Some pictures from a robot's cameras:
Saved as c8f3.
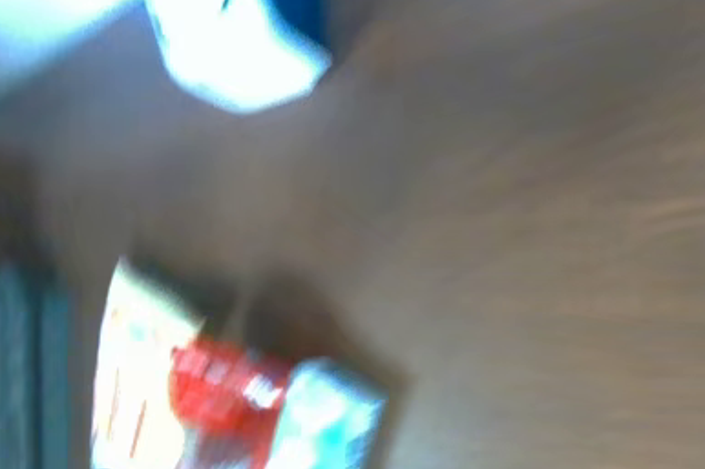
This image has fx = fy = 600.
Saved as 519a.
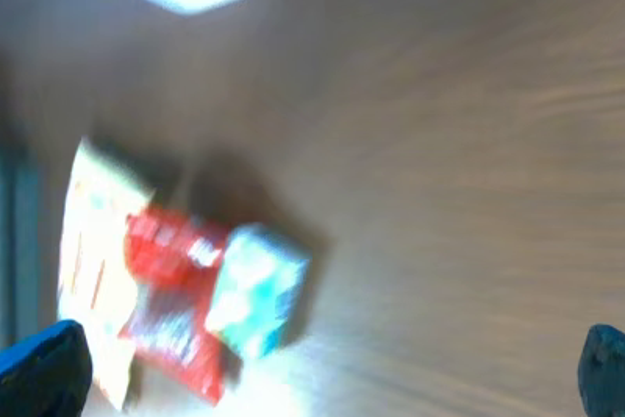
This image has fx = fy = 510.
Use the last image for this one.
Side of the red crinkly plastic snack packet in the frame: left.
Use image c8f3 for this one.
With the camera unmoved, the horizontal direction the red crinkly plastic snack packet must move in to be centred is right.
